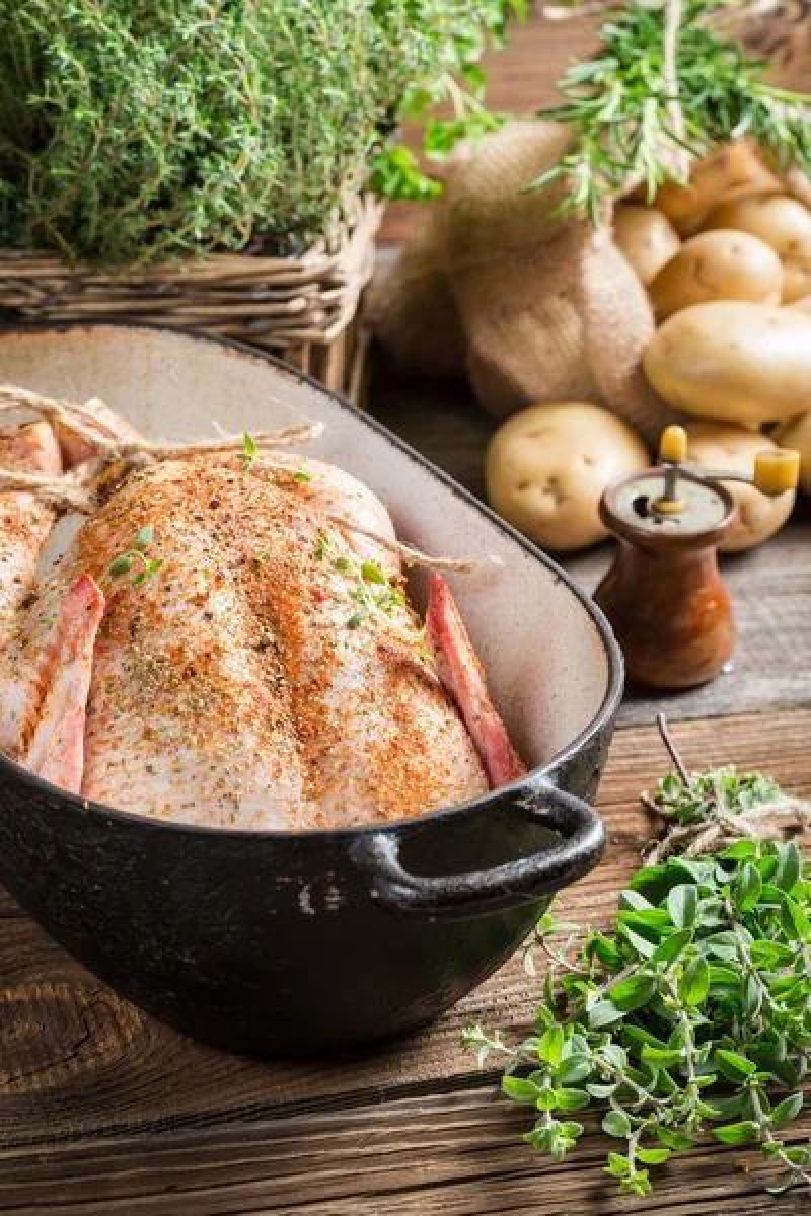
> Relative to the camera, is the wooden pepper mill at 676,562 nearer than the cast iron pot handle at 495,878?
No.
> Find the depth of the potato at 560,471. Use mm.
Looks like 1170 mm.
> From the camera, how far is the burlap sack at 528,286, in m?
About 1.238 m from the camera.
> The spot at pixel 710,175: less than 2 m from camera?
Yes.
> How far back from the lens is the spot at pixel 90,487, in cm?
Its depth is about 96.1 cm.
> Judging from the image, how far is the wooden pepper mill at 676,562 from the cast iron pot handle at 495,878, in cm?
34.7 cm or so.
